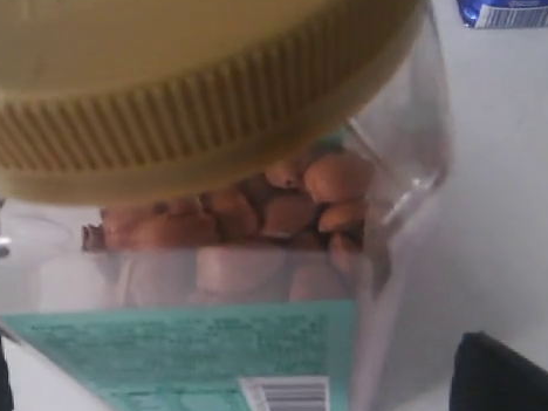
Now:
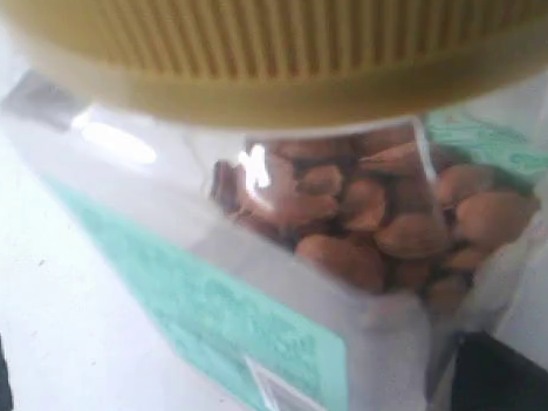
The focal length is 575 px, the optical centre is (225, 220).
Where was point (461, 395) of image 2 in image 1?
on the gripper
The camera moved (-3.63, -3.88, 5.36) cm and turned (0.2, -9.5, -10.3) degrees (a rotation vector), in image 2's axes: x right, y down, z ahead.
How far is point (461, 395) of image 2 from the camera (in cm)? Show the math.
Match in image 1: it moves with the camera, so can't triangulate
Depth by eye: about 11.6 cm
